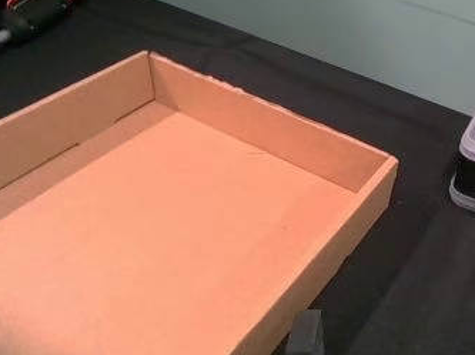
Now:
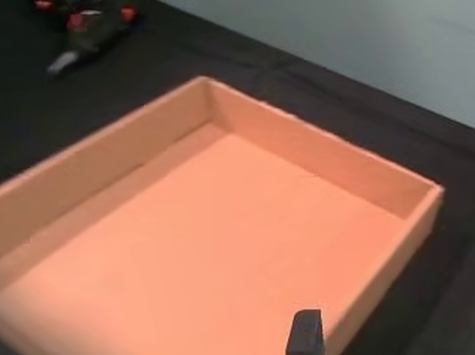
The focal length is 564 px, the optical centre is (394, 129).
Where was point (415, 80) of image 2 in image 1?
[383, 65]
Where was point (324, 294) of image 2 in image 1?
[270, 273]
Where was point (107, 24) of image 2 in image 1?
[47, 3]
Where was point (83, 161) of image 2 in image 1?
[6, 138]
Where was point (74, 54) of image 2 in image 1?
[8, 33]
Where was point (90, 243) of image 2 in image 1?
[13, 225]
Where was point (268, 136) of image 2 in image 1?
[216, 112]
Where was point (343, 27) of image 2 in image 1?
[307, 12]
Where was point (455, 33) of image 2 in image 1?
[422, 15]
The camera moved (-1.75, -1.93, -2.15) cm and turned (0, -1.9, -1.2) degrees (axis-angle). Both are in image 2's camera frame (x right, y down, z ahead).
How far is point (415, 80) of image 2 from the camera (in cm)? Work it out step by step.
Same point in image 1: (383, 65)
Lens distortion: small
Without the rotation = (383, 65) rotated by (0, 1.9, 1.2) degrees = (403, 65)
Disparity in y = 65 - 80 = -15 px
Pixels from centre = 65 - 129 = -64 px
Depth = (focal length * move down - pixels from centre * move ahead) / disparity = (564 * (-1.93) - (-64) * (-2.15)) / (-15) = (-1088.52 - 137.6) / (-15) = -1226.12 / (-15) = 81.7 cm
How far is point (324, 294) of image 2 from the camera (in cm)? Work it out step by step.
Same point in image 1: (270, 273)
Lens distortion: small
Without the rotation = (270, 273) rotated by (0, 1.9, 1.2) degrees = (287, 270)
Disparity in x = 287 - 324 = -37 px
Pixels from centre = 287 - 394 = -107 px
Depth = (focal length * move right - pixels from centre * move ahead) / disparity = (564 * (-1.75) - (-107) * (-2.15)) / (-37) = (-987 - 230.05) / (-37) = -1217.05 / (-37) = 32.9 cm
